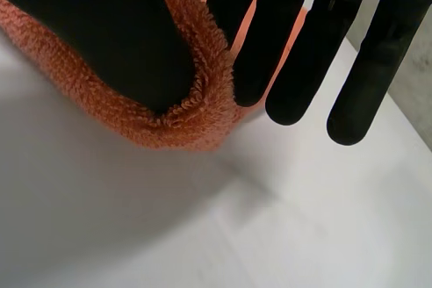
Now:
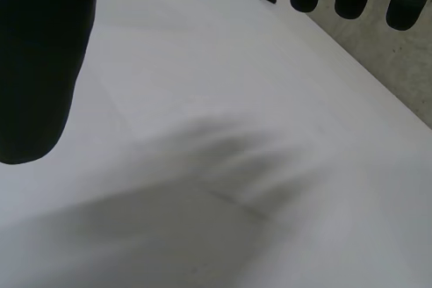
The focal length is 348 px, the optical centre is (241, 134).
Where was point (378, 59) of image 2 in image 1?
[361, 30]
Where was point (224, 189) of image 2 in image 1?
[232, 160]
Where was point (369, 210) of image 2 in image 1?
[362, 191]
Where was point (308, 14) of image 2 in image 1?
out of view
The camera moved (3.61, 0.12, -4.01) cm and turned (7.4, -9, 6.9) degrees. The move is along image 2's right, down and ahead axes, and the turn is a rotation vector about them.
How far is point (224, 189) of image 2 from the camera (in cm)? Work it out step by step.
Match in image 1: (232, 160)
Lens distortion: small
Without the rotation = (232, 160) rotated by (-7.4, 9, -6.9) degrees = (293, 204)
Shift in x = 293 - 224 = 69 px
Pixels from centre = 293 - 241 = 52 px
Depth = (focal length × move right - pixels from centre × move ahead) / shift = (348 × 3.61 - 52 × (-4.01)) / 69 = (1256.28 - (-208.52)) / 69 = 1464.8 / 69 = 21.2 cm
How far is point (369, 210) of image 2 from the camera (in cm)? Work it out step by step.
Match in image 1: (362, 191)
Lens distortion: small
Without the rotation = (362, 191) rotated by (-7.4, 9, -6.9) degrees = (442, 224)
Shift in x = 442 - 369 = 73 px
Pixels from centre = 442 - 241 = 201 px
Depth = (focal length × move right - pixels from centre × move ahead) / shift = (348 × 3.61 - 201 × (-4.01)) / 73 = (1256.28 - (-806.01)) / 73 = 2062.29 / 73 = 28.3 cm
